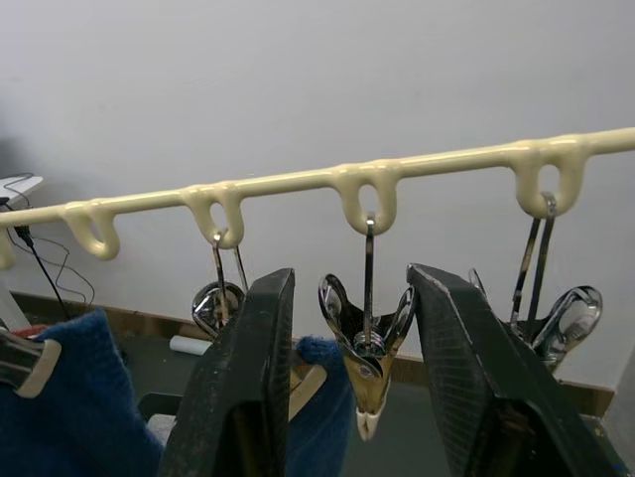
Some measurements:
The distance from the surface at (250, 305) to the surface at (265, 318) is 0.2 inches.
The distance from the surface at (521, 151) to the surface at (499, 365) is 2.9 inches.
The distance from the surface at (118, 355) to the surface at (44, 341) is 1.4 inches.
